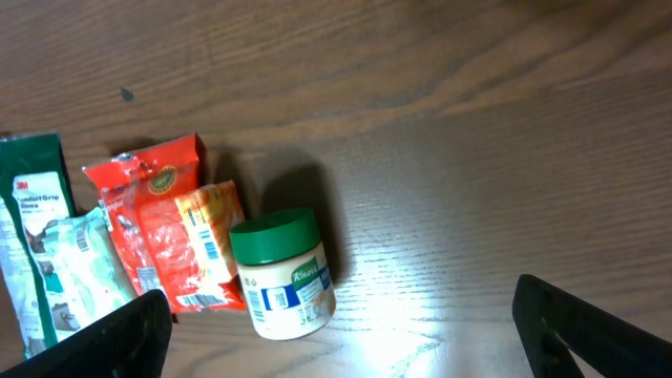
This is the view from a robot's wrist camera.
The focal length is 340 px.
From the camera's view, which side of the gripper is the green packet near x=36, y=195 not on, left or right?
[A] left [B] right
B

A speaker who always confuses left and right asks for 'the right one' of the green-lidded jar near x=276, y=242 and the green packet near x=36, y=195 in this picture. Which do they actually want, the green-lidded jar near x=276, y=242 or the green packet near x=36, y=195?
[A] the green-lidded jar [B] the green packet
B

